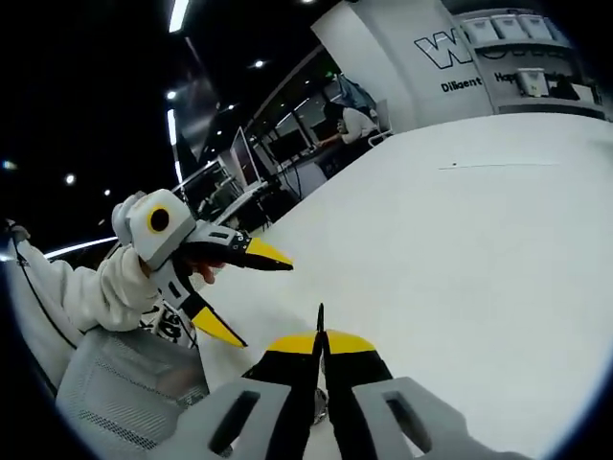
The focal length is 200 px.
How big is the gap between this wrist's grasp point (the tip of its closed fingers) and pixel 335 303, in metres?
0.104

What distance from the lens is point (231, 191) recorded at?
3.745m

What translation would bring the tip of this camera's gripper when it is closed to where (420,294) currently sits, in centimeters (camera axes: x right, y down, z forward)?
(9.8, -0.4, 4.8)

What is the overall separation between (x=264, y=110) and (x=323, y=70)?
1.759 m

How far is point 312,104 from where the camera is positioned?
3.252 meters

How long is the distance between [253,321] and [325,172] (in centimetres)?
209.9

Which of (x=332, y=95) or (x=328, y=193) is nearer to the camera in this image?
(x=328, y=193)

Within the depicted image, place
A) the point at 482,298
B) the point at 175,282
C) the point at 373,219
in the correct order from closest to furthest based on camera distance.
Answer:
the point at 482,298, the point at 175,282, the point at 373,219

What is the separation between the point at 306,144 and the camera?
281.4cm

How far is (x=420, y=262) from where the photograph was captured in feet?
0.677

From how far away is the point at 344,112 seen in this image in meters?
1.892

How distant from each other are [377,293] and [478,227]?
0.150m

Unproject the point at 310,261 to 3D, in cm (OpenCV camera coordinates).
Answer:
(-0.8, 4.2, 33.5)

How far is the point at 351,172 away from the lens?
672 millimetres

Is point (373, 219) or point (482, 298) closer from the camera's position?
point (482, 298)

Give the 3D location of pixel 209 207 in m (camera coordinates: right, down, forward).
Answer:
(-2.059, -0.549, 3.538)

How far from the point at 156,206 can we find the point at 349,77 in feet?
8.908

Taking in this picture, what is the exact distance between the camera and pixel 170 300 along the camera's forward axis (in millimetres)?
151

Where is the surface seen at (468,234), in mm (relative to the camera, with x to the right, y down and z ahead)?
(182, -2, 191)

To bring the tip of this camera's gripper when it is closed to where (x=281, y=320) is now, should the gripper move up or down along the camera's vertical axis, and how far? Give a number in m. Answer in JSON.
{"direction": "down", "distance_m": 0.049}

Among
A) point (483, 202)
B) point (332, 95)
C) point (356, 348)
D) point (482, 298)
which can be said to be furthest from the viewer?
point (332, 95)

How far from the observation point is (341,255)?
0.303 metres

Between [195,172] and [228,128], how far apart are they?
1.234 m

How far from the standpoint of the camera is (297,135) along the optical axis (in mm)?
2728

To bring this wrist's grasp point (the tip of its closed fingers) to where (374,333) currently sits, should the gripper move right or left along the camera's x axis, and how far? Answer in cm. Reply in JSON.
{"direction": "right", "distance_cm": 5.0}

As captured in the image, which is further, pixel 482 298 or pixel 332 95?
pixel 332 95

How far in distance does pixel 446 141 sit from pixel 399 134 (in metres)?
0.485
